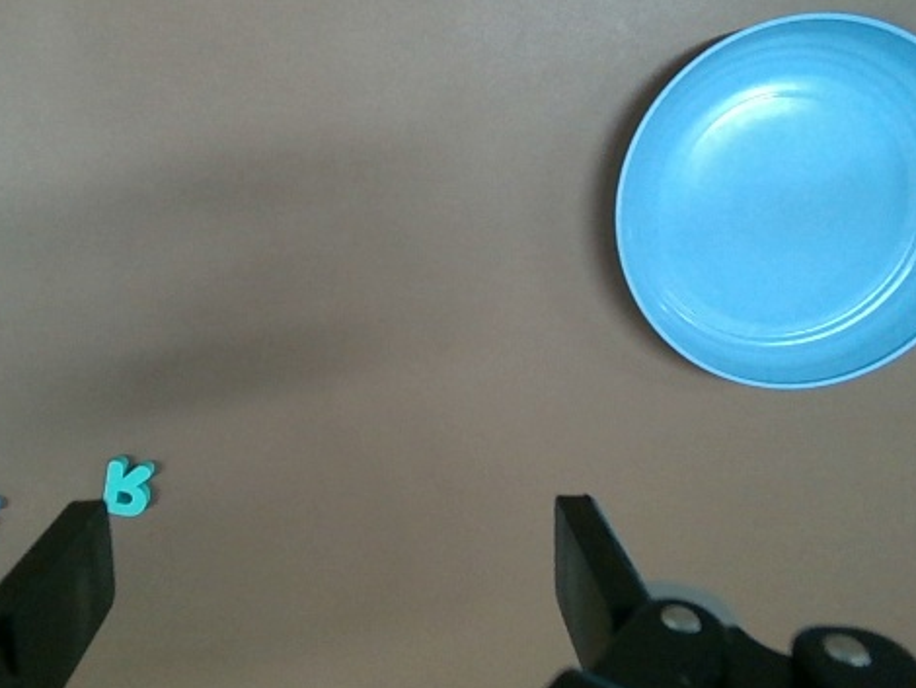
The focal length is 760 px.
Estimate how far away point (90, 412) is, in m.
0.442
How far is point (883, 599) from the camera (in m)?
0.456
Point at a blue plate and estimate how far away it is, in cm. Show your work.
Pixel: (811, 180)
Endpoints: (806, 16), (806, 386)
Span in the image = 386 − 16 = 370 px
Actual span ≈ 19.6 cm
Depth = focal length × actual span ÷ span in the image = 760 × 19.6 ÷ 370 = 40.3 cm
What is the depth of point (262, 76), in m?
0.405
